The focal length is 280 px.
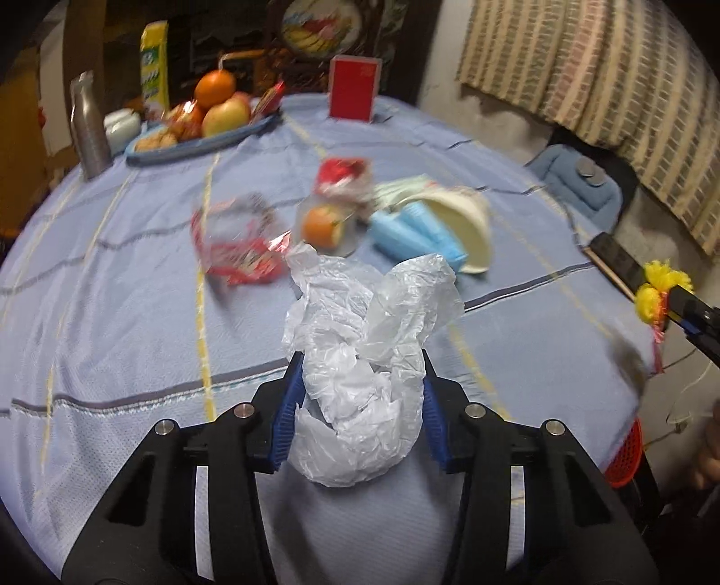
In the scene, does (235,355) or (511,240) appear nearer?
(235,355)

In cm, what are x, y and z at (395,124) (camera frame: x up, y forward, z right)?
(33.5, 48.9, 7.2)

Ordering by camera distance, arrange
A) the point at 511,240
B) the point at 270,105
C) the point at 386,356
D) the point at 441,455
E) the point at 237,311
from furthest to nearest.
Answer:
the point at 270,105 > the point at 511,240 > the point at 237,311 > the point at 386,356 > the point at 441,455

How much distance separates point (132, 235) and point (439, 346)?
0.283 metres

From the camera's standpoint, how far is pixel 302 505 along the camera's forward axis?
92mm

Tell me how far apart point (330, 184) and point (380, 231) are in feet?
0.169

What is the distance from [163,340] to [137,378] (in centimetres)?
3.0

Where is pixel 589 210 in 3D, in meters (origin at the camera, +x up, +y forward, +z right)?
(0.279, 0.701, 0.811)

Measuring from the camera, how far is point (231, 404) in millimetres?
120

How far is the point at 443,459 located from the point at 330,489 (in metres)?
0.066

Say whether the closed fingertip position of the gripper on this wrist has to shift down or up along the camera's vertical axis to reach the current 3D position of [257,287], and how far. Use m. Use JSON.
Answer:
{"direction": "up", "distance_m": 0.036}

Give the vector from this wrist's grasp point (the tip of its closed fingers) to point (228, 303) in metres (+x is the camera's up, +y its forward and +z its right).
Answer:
(0.026, 0.031, -0.083)

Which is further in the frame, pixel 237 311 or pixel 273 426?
pixel 237 311

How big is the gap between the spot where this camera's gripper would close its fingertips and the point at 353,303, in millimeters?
30

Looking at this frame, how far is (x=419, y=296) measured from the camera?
121 mm

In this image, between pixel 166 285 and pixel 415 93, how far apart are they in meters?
1.881

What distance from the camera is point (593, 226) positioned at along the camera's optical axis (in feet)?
1.013

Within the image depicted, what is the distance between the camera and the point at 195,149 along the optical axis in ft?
1.029

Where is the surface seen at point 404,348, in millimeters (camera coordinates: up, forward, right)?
(-25, 114, 19)

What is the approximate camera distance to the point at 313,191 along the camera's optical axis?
203mm

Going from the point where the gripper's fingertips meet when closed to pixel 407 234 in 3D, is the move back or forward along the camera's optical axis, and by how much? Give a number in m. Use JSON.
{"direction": "forward", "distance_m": 0.057}

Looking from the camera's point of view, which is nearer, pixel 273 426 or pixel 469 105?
pixel 273 426

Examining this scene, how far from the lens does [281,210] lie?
237 millimetres

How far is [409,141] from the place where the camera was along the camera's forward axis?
0.418 metres

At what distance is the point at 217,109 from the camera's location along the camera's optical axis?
32.0 centimetres

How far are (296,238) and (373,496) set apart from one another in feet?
0.589

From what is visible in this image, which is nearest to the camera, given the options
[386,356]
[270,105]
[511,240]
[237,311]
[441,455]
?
[441,455]
